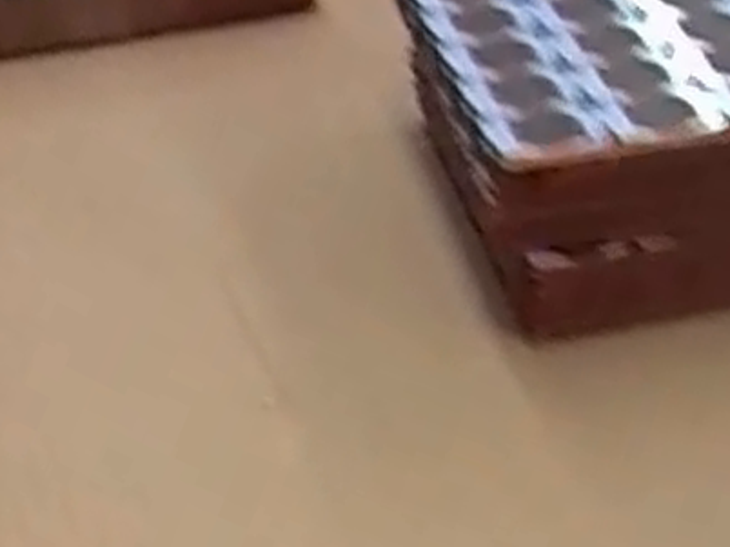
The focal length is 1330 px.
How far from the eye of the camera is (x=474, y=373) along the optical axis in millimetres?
380

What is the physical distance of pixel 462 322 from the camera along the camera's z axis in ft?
1.26

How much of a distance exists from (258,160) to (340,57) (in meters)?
0.07

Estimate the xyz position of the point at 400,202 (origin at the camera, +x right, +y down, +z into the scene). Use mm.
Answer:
(11, -22, 421)

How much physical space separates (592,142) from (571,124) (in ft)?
0.04

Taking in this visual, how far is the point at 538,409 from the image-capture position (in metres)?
0.38

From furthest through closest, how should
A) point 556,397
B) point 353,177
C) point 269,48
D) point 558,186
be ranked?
point 269,48 → point 353,177 → point 556,397 → point 558,186

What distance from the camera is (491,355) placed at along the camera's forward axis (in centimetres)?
37.8

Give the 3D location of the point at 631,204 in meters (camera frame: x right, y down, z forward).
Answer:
(0.067, -0.017, 0.345)

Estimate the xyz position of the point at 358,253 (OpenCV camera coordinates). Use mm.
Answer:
(-2, -6, 404)

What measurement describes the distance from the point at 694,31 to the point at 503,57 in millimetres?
54

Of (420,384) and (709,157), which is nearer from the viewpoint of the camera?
(709,157)

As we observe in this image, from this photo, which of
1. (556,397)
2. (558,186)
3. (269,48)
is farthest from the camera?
(269,48)

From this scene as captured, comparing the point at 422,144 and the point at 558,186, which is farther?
the point at 422,144

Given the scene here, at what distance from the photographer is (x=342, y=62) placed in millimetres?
485

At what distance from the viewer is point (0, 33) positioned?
0.47 metres

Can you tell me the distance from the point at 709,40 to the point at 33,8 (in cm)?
23.3

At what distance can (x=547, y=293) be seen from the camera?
0.36 meters

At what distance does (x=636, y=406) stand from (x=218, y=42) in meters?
0.22

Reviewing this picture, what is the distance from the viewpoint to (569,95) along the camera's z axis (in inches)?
13.89

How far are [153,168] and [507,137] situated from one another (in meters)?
0.15

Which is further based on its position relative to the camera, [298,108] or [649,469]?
[298,108]

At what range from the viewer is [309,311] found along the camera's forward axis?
0.40 metres
